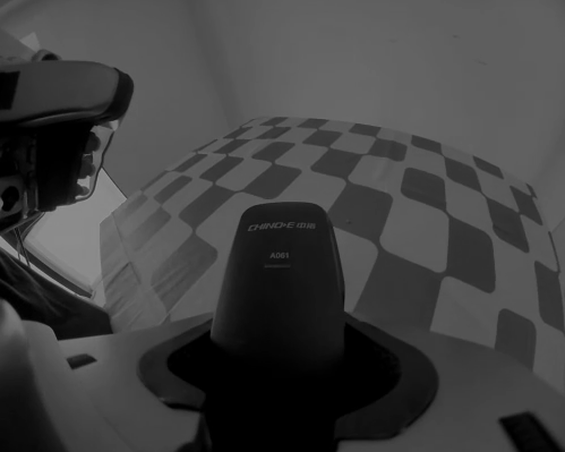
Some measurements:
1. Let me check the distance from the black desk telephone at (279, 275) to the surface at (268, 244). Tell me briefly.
Best guess: 19 mm.
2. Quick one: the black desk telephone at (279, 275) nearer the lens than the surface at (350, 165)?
Yes
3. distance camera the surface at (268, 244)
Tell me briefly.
About 91 mm from the camera.
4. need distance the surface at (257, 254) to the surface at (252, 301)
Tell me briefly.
About 24 mm.
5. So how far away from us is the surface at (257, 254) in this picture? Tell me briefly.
It's roughly 89 mm from the lens.
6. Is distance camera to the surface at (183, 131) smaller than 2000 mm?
Yes
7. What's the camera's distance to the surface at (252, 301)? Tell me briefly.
78 mm.
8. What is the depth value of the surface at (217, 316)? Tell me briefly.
That's 80 mm.
